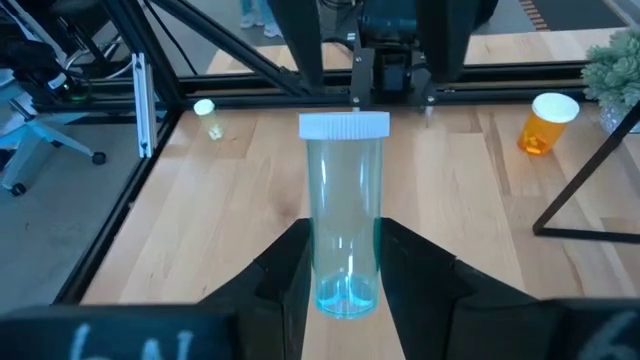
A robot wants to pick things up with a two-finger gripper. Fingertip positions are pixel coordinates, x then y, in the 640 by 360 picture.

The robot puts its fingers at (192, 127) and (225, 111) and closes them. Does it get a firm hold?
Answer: Yes

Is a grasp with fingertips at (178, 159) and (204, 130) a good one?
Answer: No

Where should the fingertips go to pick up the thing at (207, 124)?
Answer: [[195, 127], [225, 114]]

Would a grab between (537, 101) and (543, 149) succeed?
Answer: Yes

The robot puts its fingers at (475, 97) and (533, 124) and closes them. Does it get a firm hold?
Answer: No

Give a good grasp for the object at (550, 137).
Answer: [[517, 115], [576, 135]]

